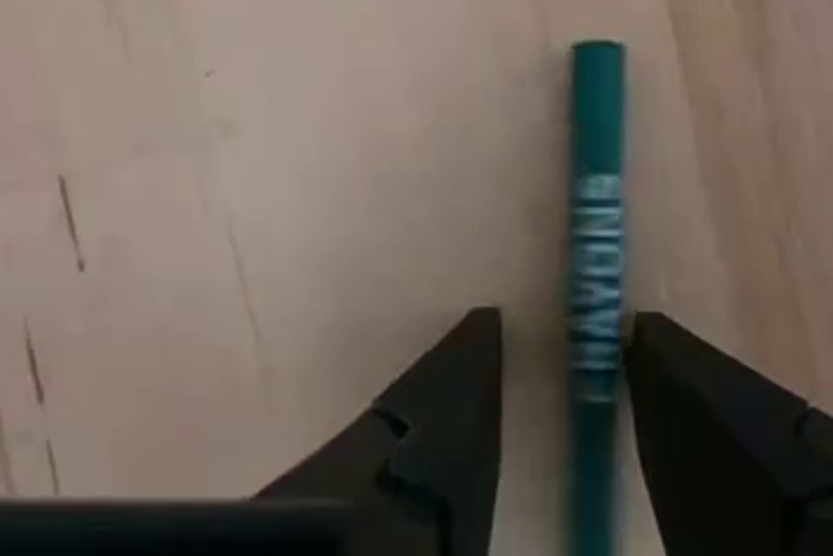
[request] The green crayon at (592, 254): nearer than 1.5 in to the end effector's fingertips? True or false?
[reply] true
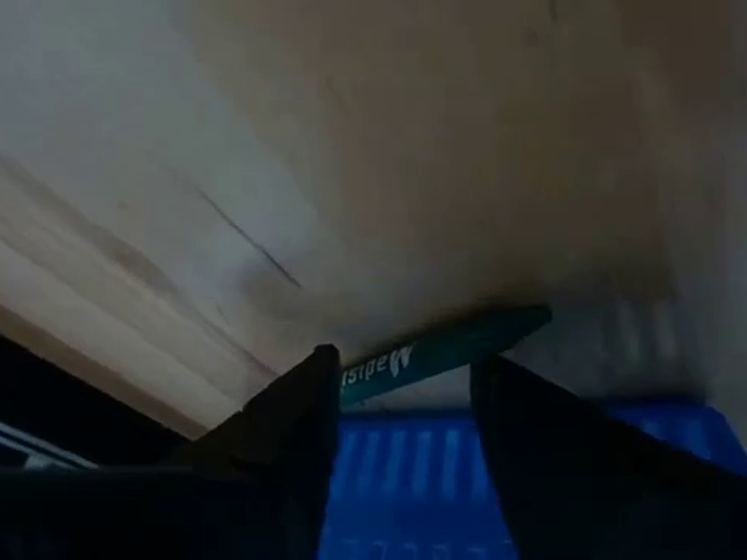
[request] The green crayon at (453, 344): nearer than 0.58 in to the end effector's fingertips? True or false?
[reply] false
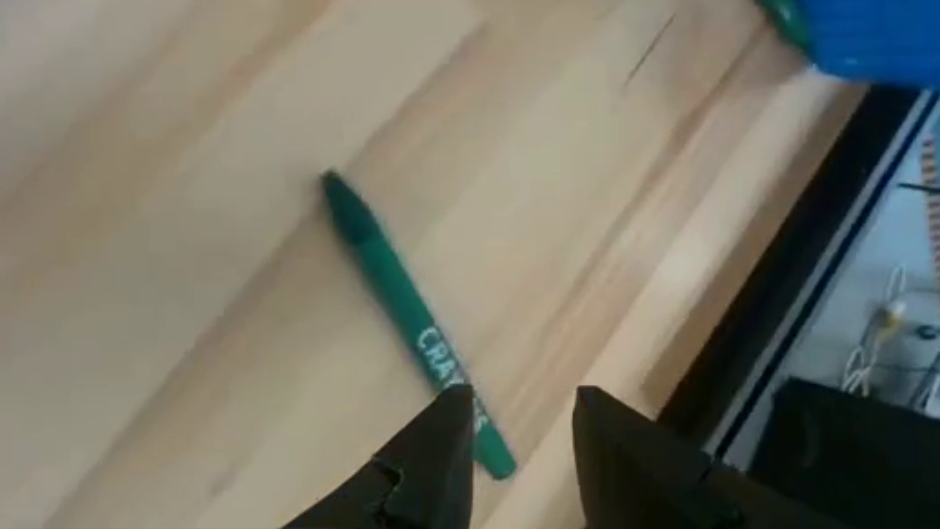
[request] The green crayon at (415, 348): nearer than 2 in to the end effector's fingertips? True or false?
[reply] true
